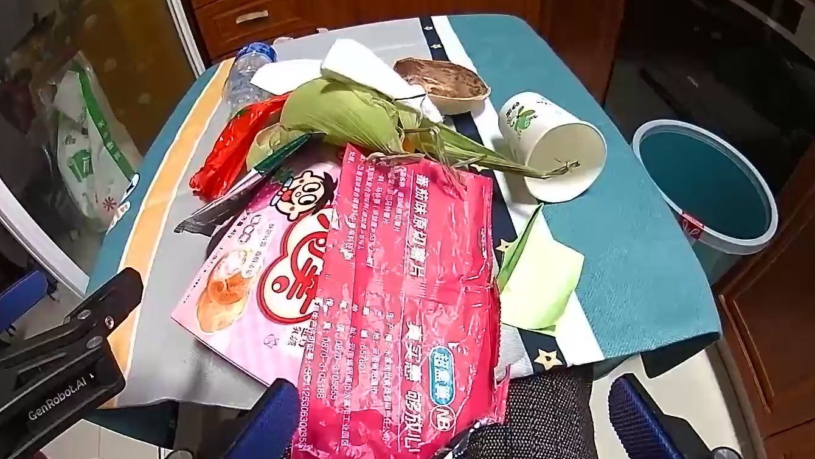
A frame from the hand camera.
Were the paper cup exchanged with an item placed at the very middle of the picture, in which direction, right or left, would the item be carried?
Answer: right
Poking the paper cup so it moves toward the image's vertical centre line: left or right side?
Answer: right
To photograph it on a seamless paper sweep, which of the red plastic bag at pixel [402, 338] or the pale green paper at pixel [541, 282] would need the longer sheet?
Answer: the red plastic bag
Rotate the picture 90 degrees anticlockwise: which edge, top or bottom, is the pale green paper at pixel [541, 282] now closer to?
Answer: top
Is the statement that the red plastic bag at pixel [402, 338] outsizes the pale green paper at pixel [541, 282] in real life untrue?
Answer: no
